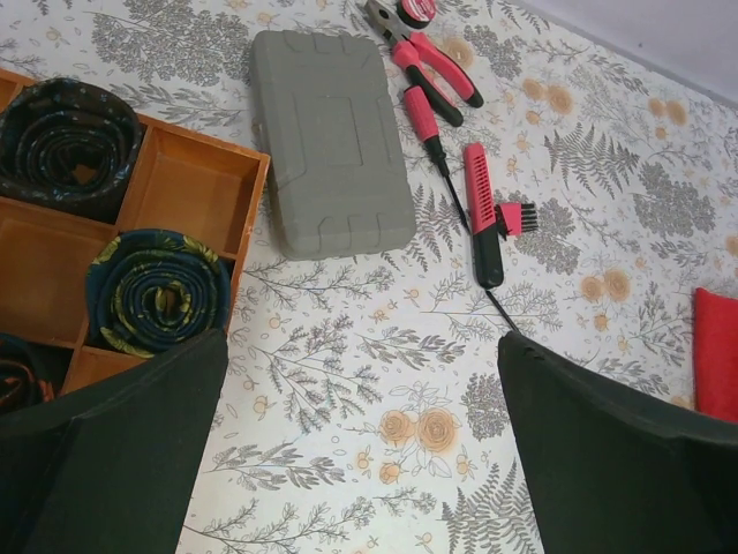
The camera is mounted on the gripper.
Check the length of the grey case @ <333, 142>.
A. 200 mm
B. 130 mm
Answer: A
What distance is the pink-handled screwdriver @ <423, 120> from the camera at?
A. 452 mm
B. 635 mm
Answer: A
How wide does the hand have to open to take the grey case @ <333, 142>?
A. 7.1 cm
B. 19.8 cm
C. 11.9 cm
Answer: C
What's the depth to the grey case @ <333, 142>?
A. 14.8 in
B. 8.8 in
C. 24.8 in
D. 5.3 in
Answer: A
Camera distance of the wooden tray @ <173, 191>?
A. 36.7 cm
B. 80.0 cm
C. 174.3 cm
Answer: A
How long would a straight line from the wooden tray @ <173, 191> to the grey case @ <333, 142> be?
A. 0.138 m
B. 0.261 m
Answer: A
